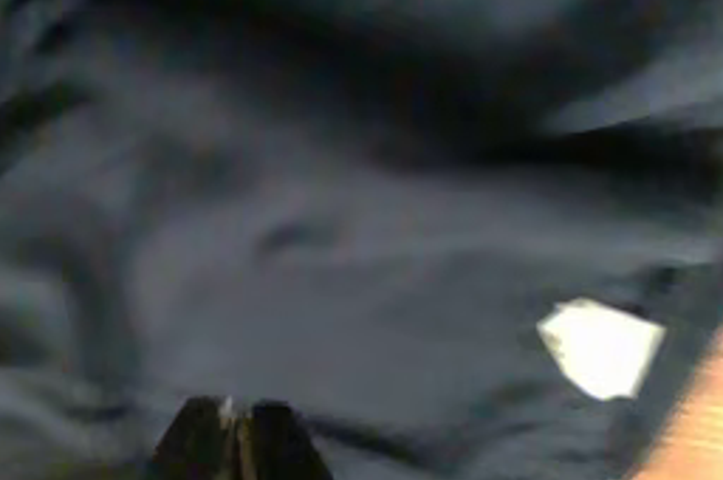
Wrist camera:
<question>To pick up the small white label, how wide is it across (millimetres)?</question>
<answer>26 mm.</answer>
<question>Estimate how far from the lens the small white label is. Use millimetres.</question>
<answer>221 mm.</answer>
